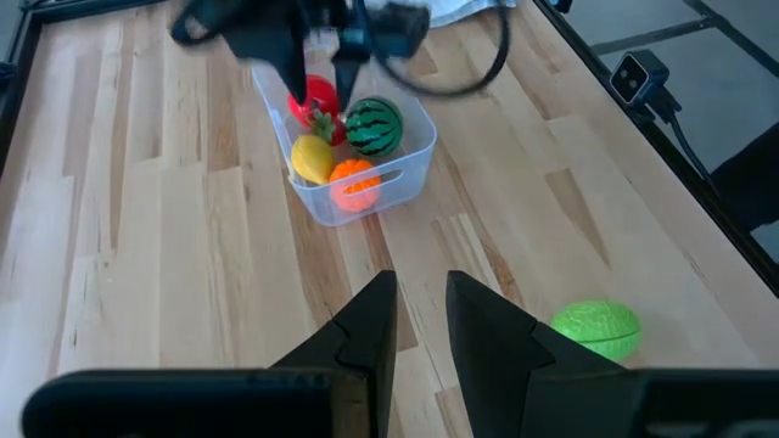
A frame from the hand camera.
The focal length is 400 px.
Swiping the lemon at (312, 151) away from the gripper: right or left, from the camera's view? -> Left.
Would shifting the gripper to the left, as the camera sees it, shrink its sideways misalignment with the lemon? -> Yes.
